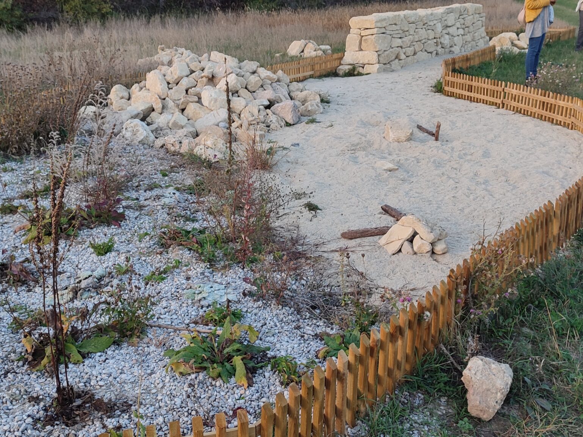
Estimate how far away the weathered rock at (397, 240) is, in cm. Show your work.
Opposite edges: (412, 227), (388, 253)
True size ≈ 31.9 cm
Size in the image = √((412 - 388)² + (253 - 227)²) = 35 px
Focal length ≈ 630 px
Distance from the camera = focal length × true size / size in the image = 630 × 31.9 / 35 = 574.2 cm
